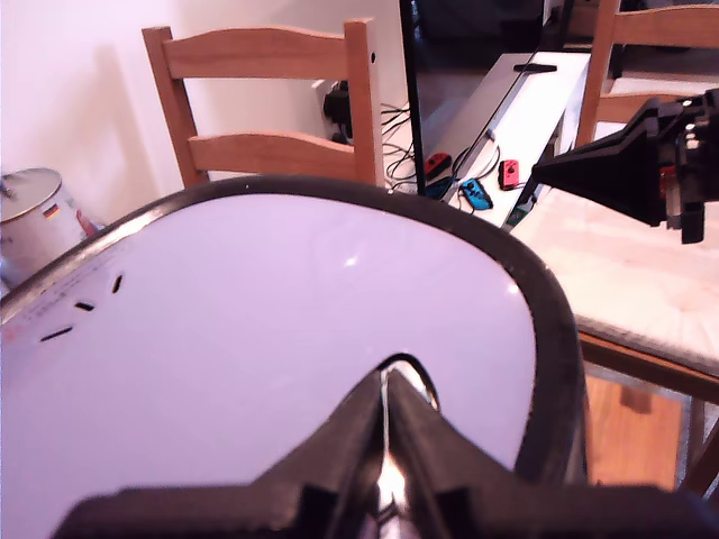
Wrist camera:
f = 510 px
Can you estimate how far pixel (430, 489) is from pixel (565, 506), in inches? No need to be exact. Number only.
1
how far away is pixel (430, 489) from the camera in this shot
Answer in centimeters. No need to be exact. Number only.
8
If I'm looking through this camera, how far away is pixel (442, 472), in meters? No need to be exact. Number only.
0.08
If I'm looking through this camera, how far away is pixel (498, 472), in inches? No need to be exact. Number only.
3
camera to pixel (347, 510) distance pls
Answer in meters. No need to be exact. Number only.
0.08
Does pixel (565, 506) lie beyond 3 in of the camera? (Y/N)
N
